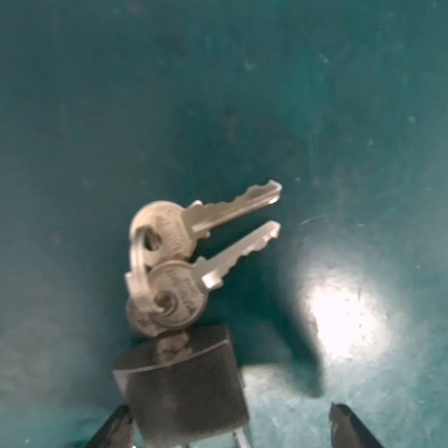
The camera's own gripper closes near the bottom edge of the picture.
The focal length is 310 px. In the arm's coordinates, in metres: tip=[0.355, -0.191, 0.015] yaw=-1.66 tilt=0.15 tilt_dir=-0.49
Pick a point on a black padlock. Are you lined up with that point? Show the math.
Black padlock: at (182, 390)
Going straight down, the gripper lands at: (227, 428)
Error right in the image: about -0.012 m
Error up in the image: about 0.017 m
Image right, in the arm's axes = (cos(yaw), sin(yaw)) = (cos(-1.66), sin(-1.66)) = (-0.089, -0.996)
Image up, in the arm's axes = (-sin(yaw), cos(yaw)) = (0.996, -0.089)
Move = error right * image right + error up * image up = -0.012 * (-0.089, -0.996) + 0.017 * (0.996, -0.089) = (0.018, 0.010) m
New position = tip + move = (0.355, -0.191) + (0.018, 0.010) = (0.373, -0.181) m
Length of the move = sqrt(0.018^2 + 0.010^2) = 0.021 m
Lined up (within 0.02 m)? 0.021 >= 0.02, so no
